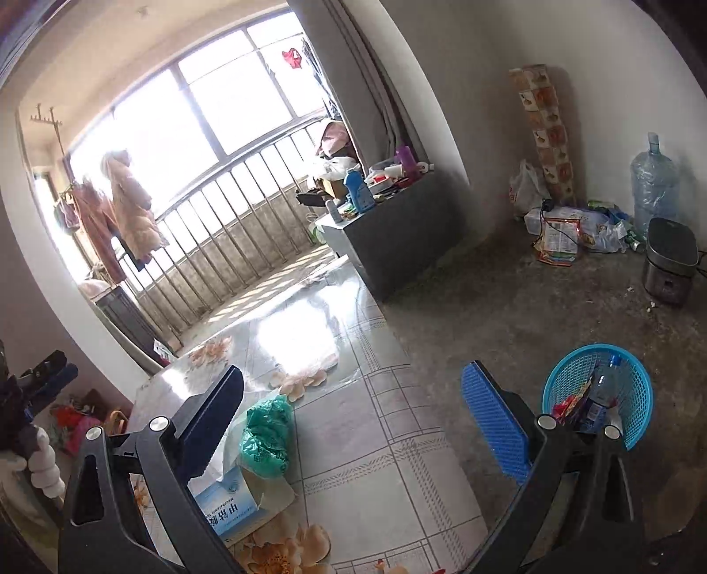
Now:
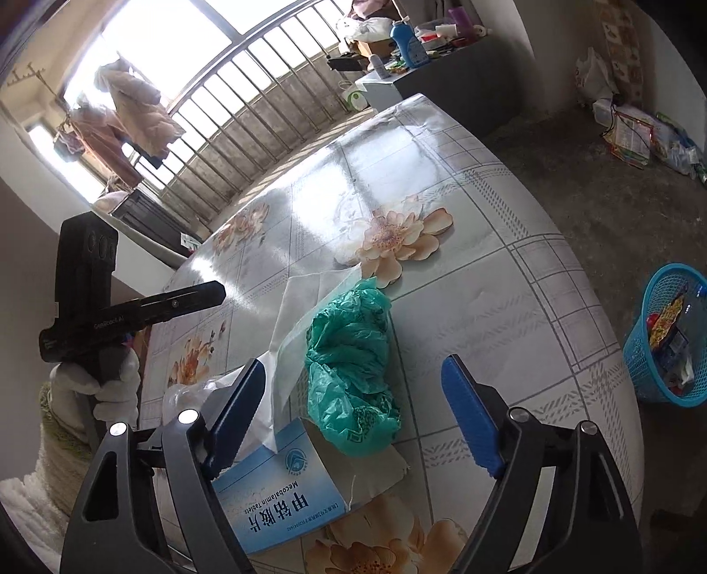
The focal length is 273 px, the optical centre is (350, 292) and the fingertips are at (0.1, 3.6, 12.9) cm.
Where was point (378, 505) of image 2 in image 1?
[280, 518]
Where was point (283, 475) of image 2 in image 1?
[225, 493]
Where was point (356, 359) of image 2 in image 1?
[267, 433]
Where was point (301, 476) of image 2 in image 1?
[235, 494]
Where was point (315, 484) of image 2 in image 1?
[242, 498]
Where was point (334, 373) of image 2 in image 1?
[254, 436]
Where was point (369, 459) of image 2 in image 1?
[270, 483]
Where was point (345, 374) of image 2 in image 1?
[261, 438]
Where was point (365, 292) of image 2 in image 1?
[276, 401]
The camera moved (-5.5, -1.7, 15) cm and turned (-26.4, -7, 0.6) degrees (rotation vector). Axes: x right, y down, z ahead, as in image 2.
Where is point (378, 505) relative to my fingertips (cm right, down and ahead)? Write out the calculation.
In image 1: (280, 518)
Lens distortion: too large to triangulate
Estimated depth ≈ 12.8 cm
Right of the camera ≈ 1.7 cm
Down from the camera ≈ 13.0 cm
From the fingertips = (right, down, depth) − fingertips = (1.7, 13.0, 12.8) − (0.1, 3.6, 12.9) = (1.6, 9.4, -0.1) cm
Would closing now pinch that exact spot? no
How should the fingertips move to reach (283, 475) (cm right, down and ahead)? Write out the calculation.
In image 1: (225, 493)
Lens distortion: too large to triangulate
Estimated depth ≈ 13.7 cm
Right of the camera ≈ -4.2 cm
Down from the camera ≈ 11.4 cm
From the fingertips = (right, down, depth) − fingertips = (-4.2, 11.4, 13.7) − (0.1, 3.6, 12.9) = (-4.3, 7.8, 0.8) cm
Would closing now pinch that exact spot? no
